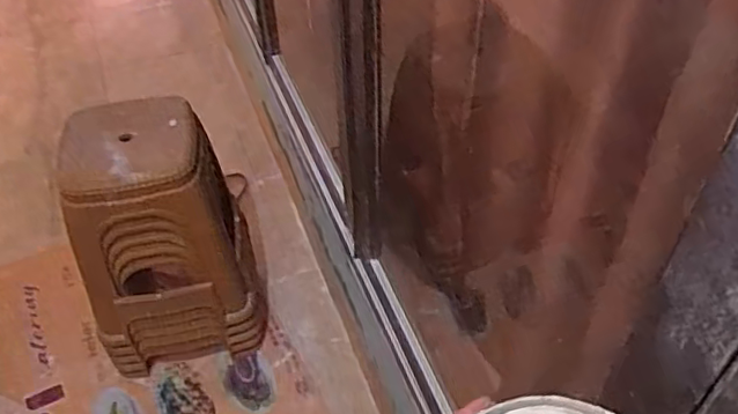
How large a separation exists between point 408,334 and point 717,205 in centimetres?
91.1

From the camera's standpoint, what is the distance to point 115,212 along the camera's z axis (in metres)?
1.272

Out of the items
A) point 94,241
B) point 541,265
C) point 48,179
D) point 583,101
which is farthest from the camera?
point 48,179

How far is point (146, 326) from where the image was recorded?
149.4 centimetres

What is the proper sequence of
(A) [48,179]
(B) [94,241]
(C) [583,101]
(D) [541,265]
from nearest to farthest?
(B) [94,241], (C) [583,101], (D) [541,265], (A) [48,179]

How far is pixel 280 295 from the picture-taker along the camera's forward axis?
171.8cm

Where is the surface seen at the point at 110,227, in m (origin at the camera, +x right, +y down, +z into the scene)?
(-0.495, 0.039, 1.301)

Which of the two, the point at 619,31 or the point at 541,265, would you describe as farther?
the point at 541,265

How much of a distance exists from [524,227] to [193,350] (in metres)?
0.874

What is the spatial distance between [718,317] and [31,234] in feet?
5.916

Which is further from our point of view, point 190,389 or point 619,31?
point 190,389

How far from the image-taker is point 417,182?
1.660 meters

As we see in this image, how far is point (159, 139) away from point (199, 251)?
9.34 inches

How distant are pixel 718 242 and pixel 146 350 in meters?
1.386

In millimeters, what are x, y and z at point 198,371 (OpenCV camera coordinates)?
(-403, 389, 1606)

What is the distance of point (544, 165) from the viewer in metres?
1.661

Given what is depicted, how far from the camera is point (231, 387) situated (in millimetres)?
1602

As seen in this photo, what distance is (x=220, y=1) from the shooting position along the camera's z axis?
2.073 meters

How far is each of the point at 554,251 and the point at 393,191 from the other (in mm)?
451

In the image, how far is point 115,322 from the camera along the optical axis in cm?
144.9

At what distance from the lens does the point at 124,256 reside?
54.50 inches

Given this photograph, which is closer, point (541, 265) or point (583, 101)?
point (583, 101)

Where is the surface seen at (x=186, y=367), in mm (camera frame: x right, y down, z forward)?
(-433, 381, 1615)
